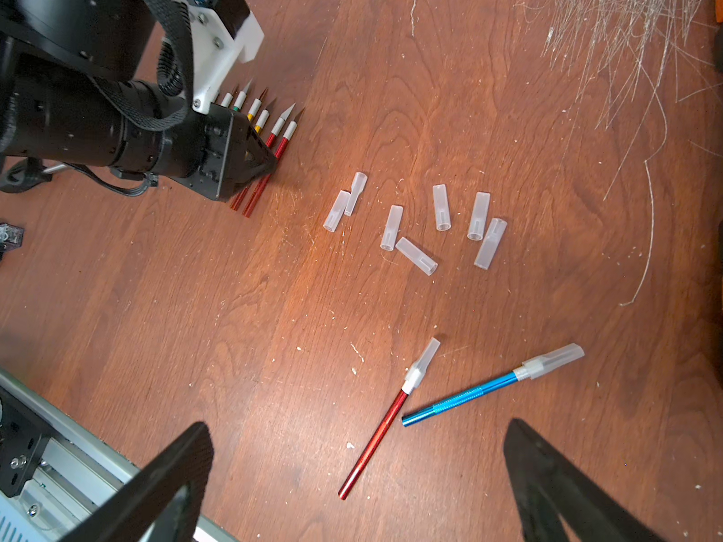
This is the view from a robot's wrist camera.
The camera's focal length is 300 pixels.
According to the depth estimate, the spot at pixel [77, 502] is 310 mm from the camera.
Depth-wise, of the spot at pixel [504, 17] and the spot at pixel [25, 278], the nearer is the spot at pixel [504, 17].
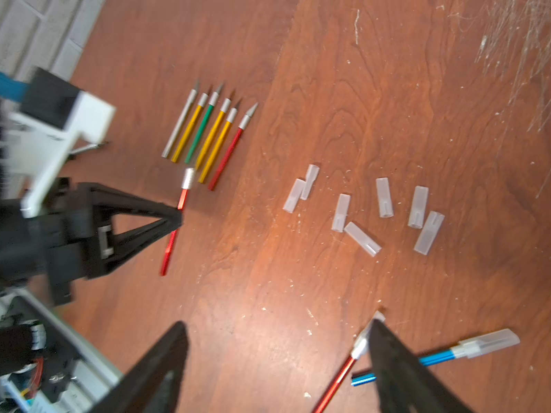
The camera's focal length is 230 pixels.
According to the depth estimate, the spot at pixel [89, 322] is 359 mm from the camera.
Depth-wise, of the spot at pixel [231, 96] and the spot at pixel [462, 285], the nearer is the spot at pixel [462, 285].
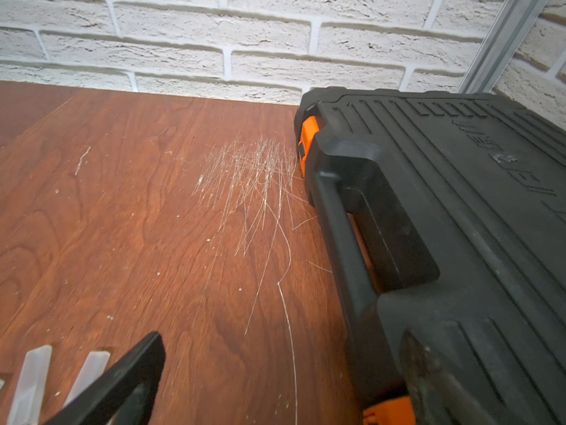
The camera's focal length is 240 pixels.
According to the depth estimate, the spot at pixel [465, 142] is 217 mm from the camera.
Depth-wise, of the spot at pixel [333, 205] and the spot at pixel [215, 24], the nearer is the spot at pixel [333, 205].
